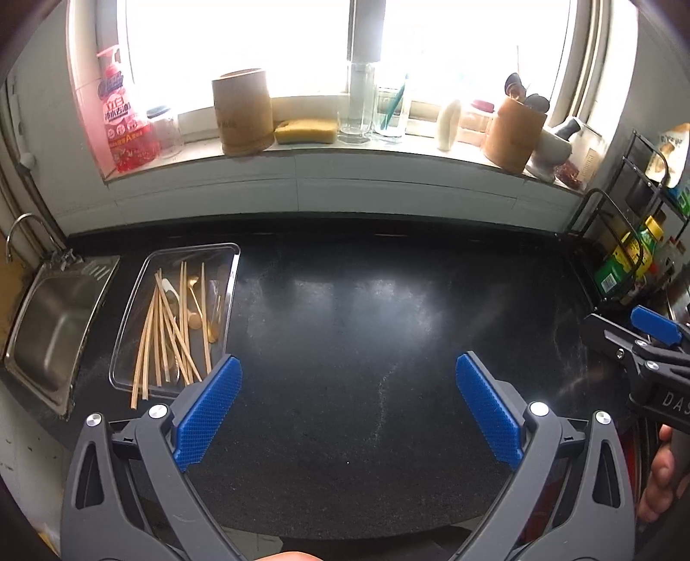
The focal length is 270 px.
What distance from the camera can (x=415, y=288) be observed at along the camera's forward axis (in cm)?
44.2

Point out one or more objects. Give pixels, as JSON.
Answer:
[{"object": "steel sink", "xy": [52, 332]}]

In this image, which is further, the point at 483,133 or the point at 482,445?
the point at 483,133

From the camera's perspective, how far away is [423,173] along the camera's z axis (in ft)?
1.404

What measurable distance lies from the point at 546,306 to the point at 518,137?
33.4 cm

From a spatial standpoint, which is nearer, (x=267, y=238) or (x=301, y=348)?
(x=301, y=348)

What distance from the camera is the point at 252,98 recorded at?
310mm

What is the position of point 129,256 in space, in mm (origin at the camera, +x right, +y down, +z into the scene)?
(-499, -55, 460)

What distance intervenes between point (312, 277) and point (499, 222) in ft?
1.388

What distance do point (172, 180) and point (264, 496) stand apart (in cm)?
54.4

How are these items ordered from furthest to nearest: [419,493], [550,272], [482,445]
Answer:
[550,272]
[482,445]
[419,493]

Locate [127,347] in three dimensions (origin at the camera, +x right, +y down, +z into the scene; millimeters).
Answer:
(-358, 110, 313)

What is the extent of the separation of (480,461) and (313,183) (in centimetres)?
51.5

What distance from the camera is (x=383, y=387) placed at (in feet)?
1.106

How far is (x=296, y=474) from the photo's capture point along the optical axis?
0.847 ft

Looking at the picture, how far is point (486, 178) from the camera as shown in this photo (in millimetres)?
426

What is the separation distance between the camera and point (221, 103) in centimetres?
30.4

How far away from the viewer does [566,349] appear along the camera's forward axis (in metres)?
0.368
